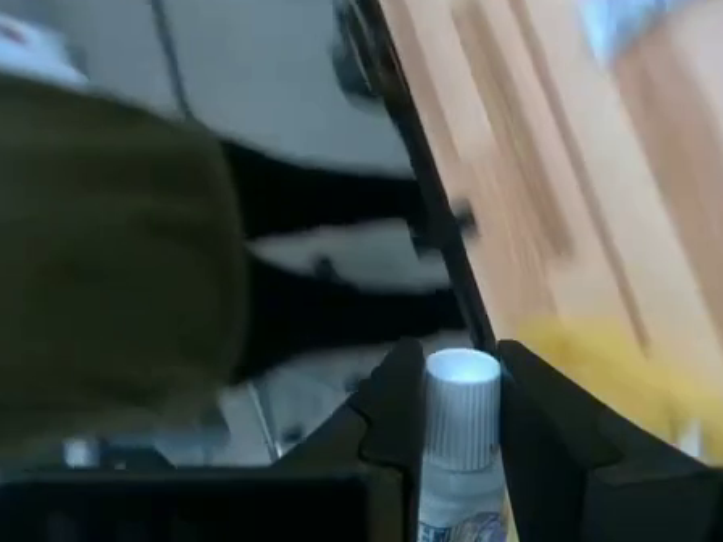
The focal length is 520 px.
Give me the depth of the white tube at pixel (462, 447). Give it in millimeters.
It's about 95 millimeters away.
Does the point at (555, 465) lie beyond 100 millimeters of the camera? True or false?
false
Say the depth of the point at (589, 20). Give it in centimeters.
I'd say 31.7 centimeters.
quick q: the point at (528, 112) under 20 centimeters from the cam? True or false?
false
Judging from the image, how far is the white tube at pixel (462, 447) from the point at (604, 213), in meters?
That's roughly 0.276 meters.
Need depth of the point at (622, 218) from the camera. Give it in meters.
The camera is 0.317 meters from the point at (622, 218).
